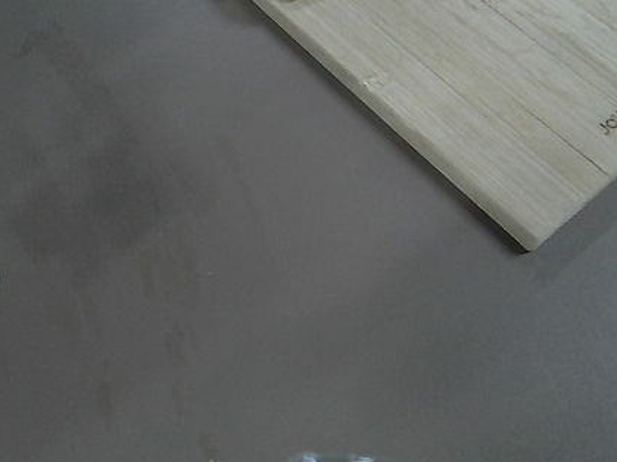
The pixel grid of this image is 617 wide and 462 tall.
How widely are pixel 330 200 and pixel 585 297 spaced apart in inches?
6.21

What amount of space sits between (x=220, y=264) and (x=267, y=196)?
5.3 centimetres

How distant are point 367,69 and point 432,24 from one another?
5.8 cm

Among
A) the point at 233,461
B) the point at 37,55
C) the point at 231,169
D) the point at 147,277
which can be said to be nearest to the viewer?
the point at 233,461

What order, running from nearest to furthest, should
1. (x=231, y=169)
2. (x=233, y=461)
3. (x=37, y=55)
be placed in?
(x=233, y=461) → (x=231, y=169) → (x=37, y=55)

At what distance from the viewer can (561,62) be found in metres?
0.44

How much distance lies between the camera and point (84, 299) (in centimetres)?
40.4

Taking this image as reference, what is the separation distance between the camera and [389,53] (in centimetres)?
45.0

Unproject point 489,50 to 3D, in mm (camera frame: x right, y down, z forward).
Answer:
(119, -119, 447)

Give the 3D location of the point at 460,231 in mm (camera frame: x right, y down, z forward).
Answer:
(91, 0, 412)

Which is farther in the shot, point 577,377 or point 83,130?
point 83,130

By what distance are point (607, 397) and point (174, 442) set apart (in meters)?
0.23

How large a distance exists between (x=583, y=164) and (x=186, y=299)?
249mm

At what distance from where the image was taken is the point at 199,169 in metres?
0.44

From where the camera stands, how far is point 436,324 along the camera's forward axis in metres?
0.39

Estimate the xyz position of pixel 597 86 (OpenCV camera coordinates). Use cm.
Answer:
(18.2, -9.2, 43.1)

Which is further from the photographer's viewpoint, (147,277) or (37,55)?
(37,55)

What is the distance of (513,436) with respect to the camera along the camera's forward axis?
0.36 metres

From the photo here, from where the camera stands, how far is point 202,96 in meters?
0.46

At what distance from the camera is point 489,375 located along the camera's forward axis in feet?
1.23

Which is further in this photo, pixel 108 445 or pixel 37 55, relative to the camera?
pixel 37 55

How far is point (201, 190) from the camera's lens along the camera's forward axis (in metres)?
0.43

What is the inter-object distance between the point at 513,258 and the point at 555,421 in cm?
9.4
